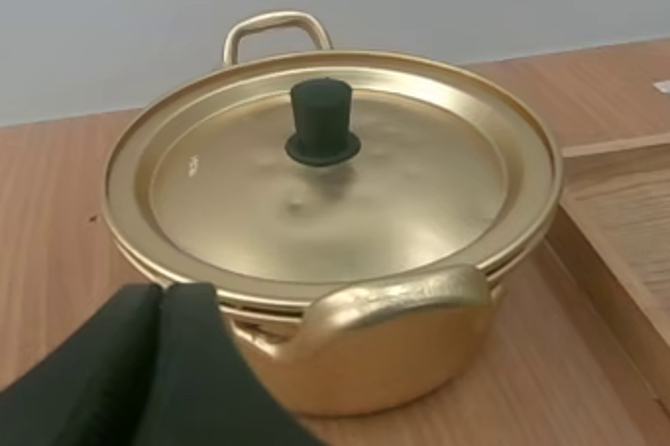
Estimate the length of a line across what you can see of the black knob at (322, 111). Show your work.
Physical span ≈ 3.2 cm
Opposite edges: (322, 77), (322, 166)
Span in the image = 166 - 77 = 89 px
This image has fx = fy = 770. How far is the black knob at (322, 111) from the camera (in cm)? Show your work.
Depth = focal length × physical span / span in the image = 770 × 3.2 / 89 = 27.7 cm
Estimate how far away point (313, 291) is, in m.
0.23
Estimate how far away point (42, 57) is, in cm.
47.7
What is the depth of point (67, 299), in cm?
34.7
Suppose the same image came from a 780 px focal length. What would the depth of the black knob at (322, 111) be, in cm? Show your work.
Depth = focal length × physical span / span in the image = 780 × 3.2 / 89 = 28.0 cm
